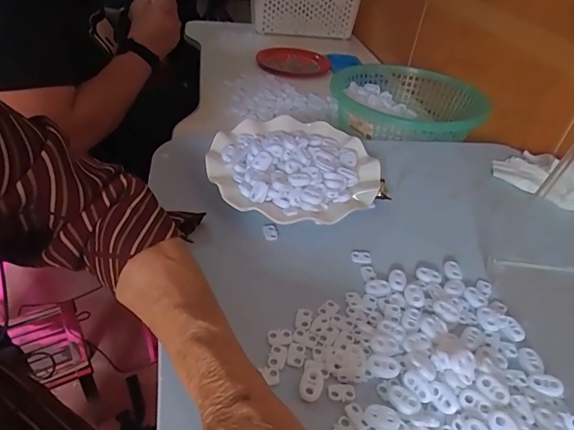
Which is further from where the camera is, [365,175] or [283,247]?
[365,175]

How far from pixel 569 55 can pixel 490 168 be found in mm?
273

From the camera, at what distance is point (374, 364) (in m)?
0.292

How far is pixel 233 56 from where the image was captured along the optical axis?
3.385 feet

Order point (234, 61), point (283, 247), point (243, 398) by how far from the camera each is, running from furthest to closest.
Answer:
1. point (234, 61)
2. point (283, 247)
3. point (243, 398)

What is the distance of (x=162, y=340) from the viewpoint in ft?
0.860

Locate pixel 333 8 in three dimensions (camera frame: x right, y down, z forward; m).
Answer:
(0.125, -0.561, 1.138)

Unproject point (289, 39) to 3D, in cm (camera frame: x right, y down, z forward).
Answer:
(0.6, -50.1, 119.3)

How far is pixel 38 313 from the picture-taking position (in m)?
0.894

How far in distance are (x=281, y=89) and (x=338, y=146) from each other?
0.369 m

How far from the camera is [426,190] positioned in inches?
19.24

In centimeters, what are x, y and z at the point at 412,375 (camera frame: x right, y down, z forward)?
(8.6, 11.0, 28.3)

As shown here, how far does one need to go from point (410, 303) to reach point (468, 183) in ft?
0.792

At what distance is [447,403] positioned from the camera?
275 mm

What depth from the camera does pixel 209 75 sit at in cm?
91.7

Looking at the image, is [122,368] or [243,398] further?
[122,368]

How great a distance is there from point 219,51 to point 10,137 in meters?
0.879

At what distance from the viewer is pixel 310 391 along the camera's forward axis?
0.908ft

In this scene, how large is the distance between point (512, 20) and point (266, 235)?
1.521ft

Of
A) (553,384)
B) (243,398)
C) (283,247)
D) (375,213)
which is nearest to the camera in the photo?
(243,398)

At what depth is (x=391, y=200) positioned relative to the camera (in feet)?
1.507

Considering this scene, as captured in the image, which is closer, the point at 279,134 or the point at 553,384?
the point at 553,384

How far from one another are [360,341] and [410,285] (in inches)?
3.00
